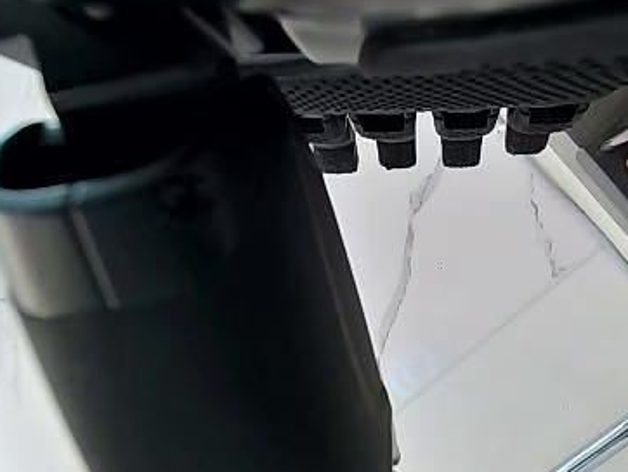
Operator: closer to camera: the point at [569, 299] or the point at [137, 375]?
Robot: the point at [137, 375]
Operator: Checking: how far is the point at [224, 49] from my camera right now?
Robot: about 0.054 meters
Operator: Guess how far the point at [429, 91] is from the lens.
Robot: about 0.073 meters
